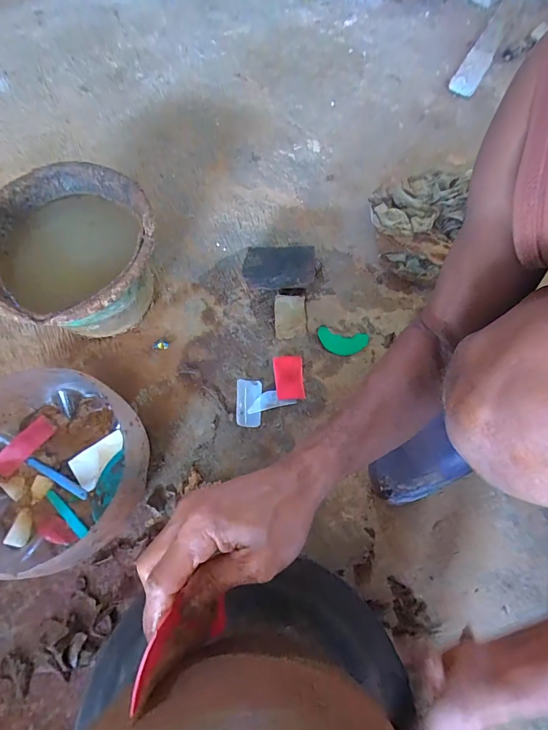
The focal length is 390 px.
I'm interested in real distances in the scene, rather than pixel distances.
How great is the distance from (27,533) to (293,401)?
0.408 m

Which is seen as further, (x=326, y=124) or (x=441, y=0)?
(x=441, y=0)

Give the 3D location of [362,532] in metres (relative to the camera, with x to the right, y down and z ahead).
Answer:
(0.124, 0.235, 0.544)

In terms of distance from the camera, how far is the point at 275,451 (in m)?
0.587

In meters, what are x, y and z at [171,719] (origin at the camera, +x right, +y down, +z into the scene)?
(-0.056, 0.193, 0.210)

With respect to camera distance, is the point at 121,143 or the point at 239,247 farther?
the point at 121,143

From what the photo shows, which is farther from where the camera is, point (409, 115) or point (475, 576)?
point (409, 115)

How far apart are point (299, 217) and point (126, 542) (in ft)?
2.055

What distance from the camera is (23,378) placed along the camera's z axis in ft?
1.708

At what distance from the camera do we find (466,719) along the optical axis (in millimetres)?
348

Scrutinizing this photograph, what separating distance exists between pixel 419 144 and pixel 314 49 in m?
0.367

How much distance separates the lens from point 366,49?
35.42 inches

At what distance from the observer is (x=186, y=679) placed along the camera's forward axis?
23.7 cm

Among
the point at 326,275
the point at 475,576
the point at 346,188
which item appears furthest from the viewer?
the point at 346,188

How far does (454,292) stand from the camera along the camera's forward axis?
13.27 inches

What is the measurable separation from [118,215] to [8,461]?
404mm

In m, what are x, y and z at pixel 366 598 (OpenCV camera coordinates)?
(0.122, 0.309, 0.511)

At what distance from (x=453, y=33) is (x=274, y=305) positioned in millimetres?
838

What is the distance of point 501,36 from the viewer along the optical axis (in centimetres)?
88.6

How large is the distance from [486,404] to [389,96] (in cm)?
88.2

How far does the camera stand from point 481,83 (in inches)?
33.16

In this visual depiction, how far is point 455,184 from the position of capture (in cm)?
69.5

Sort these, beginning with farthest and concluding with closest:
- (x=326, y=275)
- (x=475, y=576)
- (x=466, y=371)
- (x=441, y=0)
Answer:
(x=441, y=0) > (x=326, y=275) > (x=475, y=576) > (x=466, y=371)
